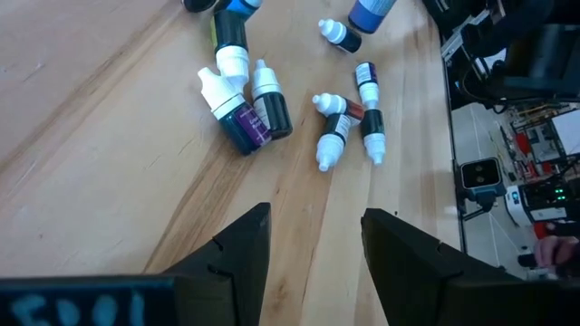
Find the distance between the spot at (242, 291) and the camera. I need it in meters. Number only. 0.066
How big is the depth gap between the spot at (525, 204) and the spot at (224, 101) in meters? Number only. 0.282
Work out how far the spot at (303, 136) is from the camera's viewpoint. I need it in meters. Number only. 0.161
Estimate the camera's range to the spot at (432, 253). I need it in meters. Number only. 0.070
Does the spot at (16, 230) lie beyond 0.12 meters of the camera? No.
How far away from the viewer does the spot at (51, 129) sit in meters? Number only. 0.085
